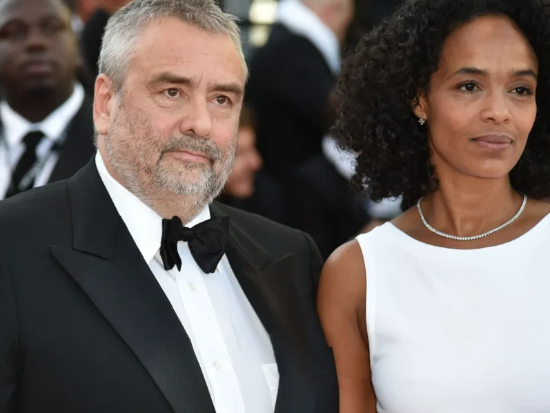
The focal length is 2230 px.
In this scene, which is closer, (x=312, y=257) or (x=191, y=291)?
(x=191, y=291)

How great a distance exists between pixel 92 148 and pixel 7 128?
555 mm

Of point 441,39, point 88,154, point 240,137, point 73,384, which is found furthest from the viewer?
point 240,137

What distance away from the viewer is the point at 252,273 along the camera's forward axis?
5.41 m

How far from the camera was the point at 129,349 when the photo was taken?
4.68 m

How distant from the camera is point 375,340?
5.70 m

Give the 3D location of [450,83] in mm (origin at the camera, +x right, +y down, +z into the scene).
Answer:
(447, -311, 5678)

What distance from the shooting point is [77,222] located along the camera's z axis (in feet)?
16.3

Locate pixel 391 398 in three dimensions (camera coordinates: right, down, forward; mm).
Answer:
(293, 483, 5612)

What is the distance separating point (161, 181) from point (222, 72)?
316mm

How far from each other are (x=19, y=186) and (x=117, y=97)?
2326mm

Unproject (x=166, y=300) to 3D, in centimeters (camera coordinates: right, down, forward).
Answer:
(-24, 21, 487)

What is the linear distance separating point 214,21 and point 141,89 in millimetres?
276

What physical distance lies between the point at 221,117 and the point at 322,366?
699 millimetres

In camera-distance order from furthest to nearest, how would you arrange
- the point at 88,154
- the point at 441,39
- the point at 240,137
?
1. the point at 240,137
2. the point at 88,154
3. the point at 441,39

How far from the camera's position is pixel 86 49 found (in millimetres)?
9510

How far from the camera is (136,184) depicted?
199 inches

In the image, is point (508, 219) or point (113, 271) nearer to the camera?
point (113, 271)

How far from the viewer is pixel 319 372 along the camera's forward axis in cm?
539

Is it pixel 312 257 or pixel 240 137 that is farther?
pixel 240 137

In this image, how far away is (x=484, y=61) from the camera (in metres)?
5.55

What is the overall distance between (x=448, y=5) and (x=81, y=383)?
1.70 meters

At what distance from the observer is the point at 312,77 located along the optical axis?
10906 millimetres
